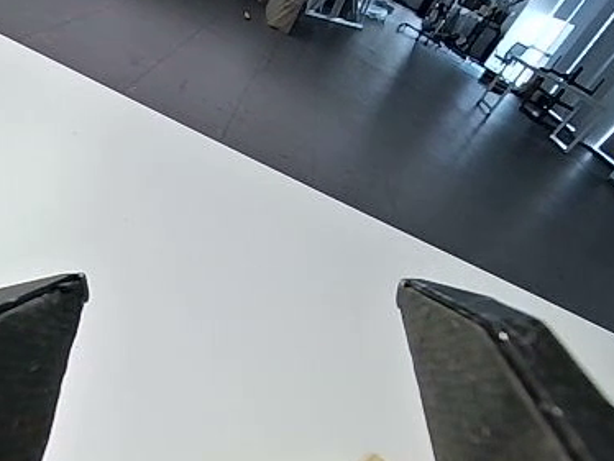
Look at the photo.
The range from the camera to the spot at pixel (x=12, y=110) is 32.3 centimetres.
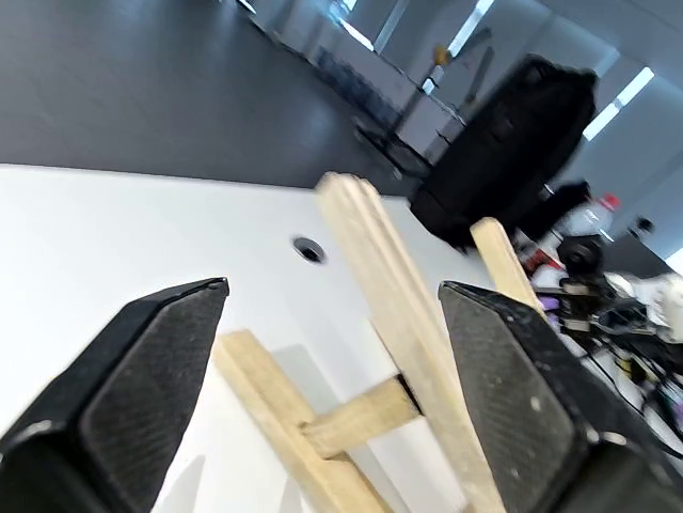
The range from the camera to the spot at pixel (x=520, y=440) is 6.0 centimetres.
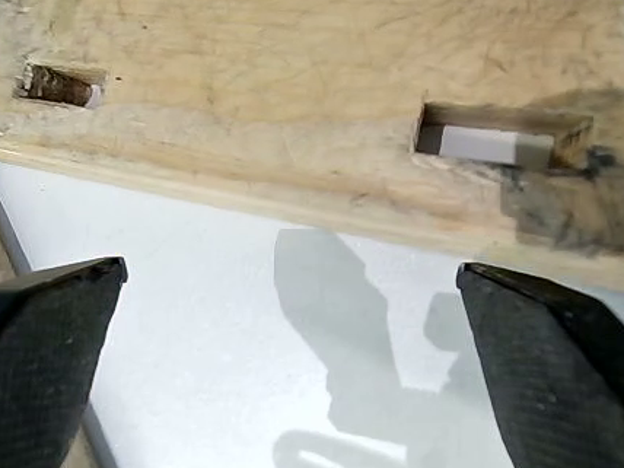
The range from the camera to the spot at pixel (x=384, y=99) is 11.6 centimetres.
